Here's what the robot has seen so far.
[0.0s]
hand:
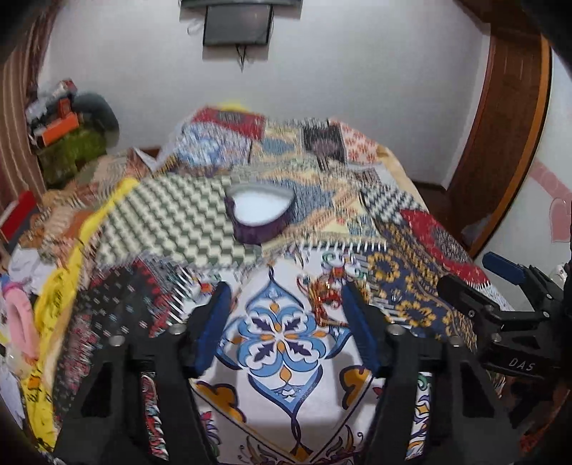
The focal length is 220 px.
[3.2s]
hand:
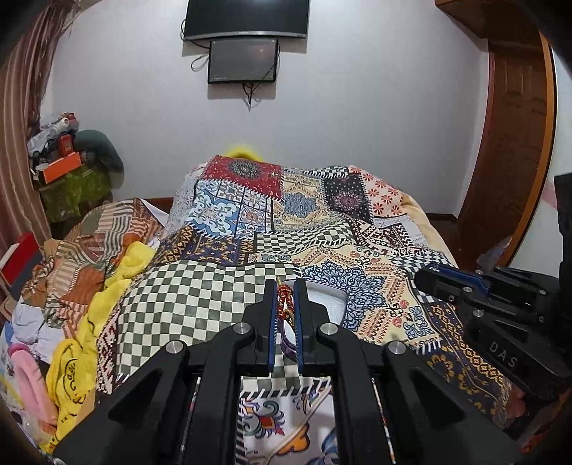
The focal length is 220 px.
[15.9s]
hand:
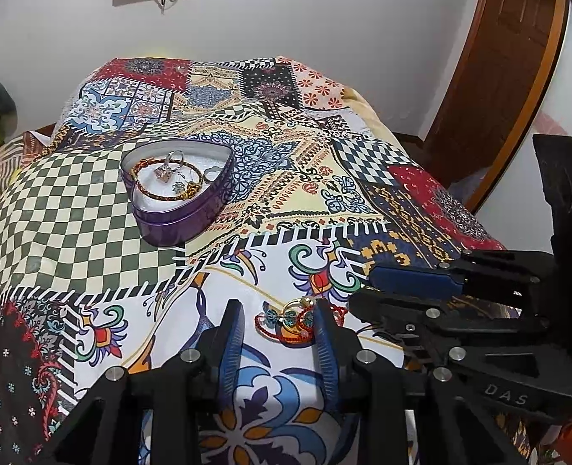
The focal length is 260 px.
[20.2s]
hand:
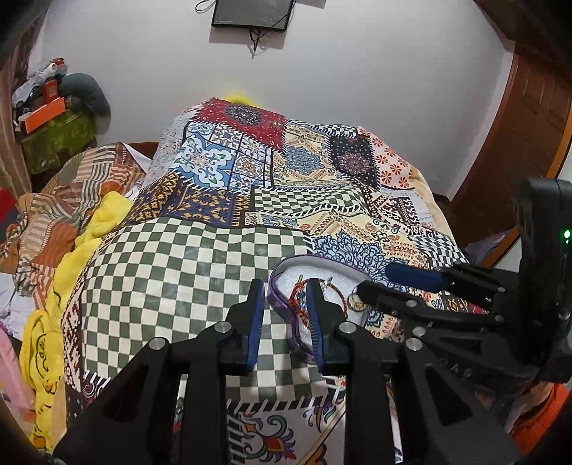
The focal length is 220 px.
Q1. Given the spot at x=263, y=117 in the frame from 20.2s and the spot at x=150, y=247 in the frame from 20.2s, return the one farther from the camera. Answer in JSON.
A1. {"estimate": "spot at x=263, y=117 in the frame from 20.2s"}

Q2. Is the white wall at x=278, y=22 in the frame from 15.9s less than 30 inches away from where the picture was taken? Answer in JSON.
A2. {"estimate": false}

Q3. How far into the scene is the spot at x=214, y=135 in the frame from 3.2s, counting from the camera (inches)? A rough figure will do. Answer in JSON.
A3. {"estimate_in": 49}

